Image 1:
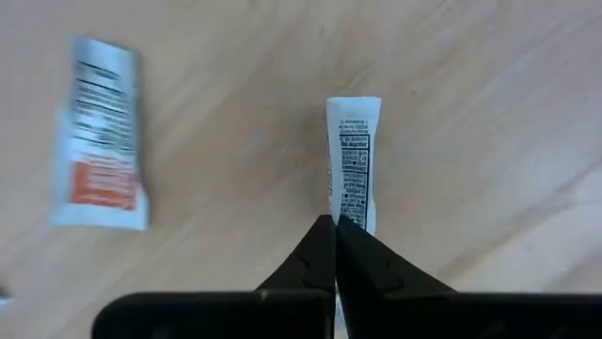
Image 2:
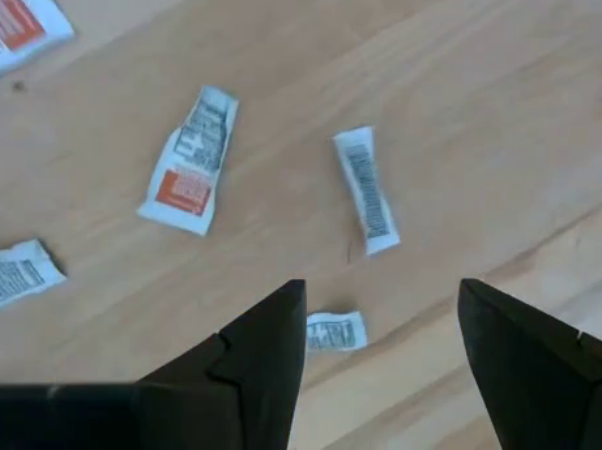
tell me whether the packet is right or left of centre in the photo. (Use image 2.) left
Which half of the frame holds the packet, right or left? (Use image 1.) left
